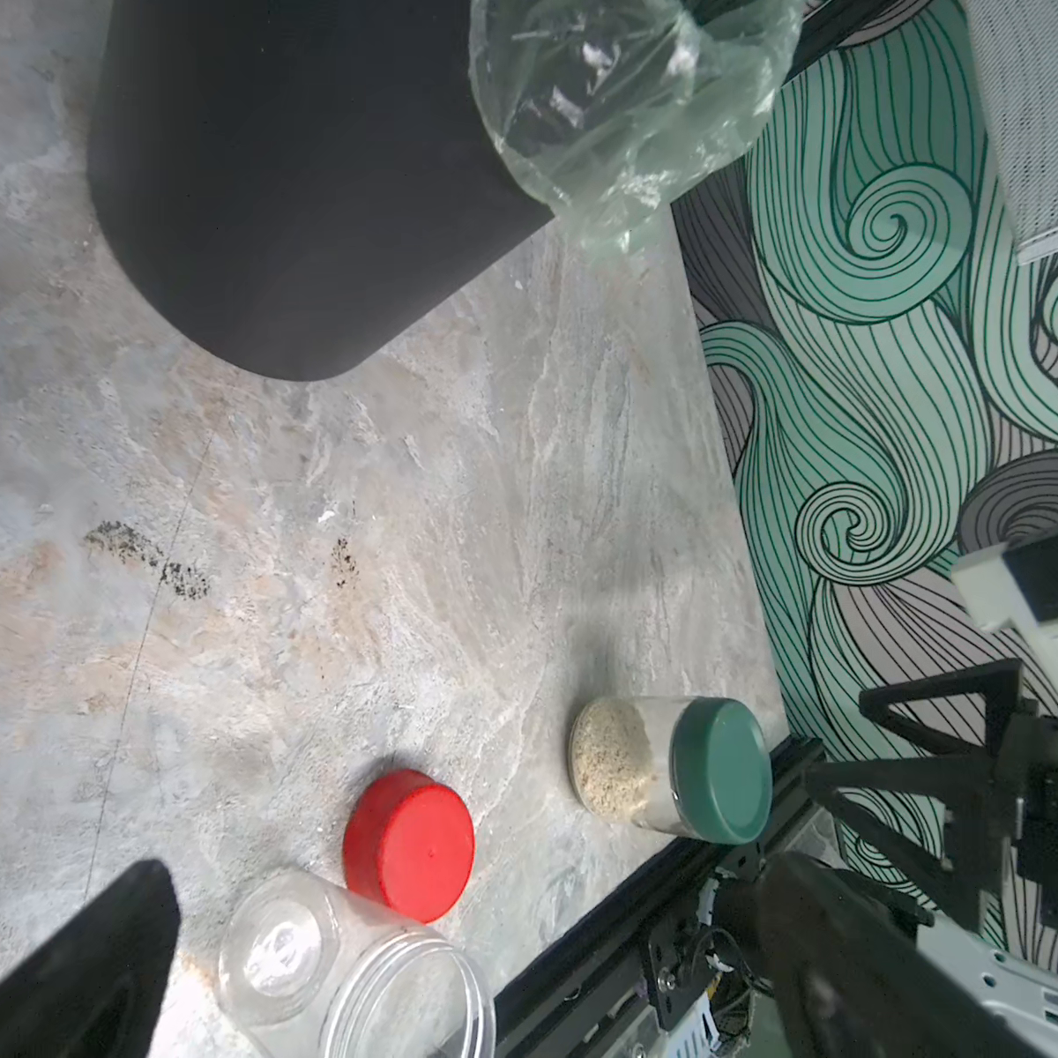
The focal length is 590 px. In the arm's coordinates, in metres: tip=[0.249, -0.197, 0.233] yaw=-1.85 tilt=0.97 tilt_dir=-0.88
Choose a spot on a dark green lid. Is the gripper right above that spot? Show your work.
Dark green lid: pixel (722, 765)
Going straight down, the gripper lands at: (141, 777)
Error right in the picture: about 0.296 m
Error up in the picture: about -0.002 m
Picture right, in the arm's axes = (cos(yaw), sin(yaw)) = (cos(-1.85), sin(-1.85)) = (-0.276, -0.961)
Picture up, in the arm's axes = (-sin(yaw), cos(yaw)) = (0.961, -0.276)
Move = error right * picture right + error up * picture up = 0.296 * (-0.276, -0.961) + (-0.002) * (0.961, -0.276) = (-0.084, -0.284) m
Target = tip + move = (0.249, -0.197) + (-0.084, -0.284) = (0.165, -0.481) m
Distance to move = sqrt((-0.084)^2 + (-0.284)^2) = 0.296 m
Lined up (within 0.02 m)? 0.296 >= 0.02, so no
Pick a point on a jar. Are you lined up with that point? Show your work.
Jar: pixel (669, 762)
Going straight down, the gripper lands at: (141, 777)
Error right in the picture: about 0.279 m
Error up in the picture: about 0.000 m
Picture right, in the arm's axes = (cos(yaw), sin(yaw)) = (cos(-1.85), sin(-1.85)) = (-0.276, -0.961)
Picture up, in the arm's axes = (-sin(yaw), cos(yaw)) = (0.961, -0.276)
Move = error right * picture right + error up * picture up = 0.279 * (-0.276, -0.961) + 0.000 * (0.961, -0.276) = (-0.077, -0.268) m
Target = tip + move = (0.249, -0.197) + (-0.077, -0.268) = (0.172, -0.465) m
Distance to move = sqrt((-0.077)^2 + (-0.268)^2) = 0.279 m
Lined up (within 0.02 m)? 0.279 >= 0.02, so no
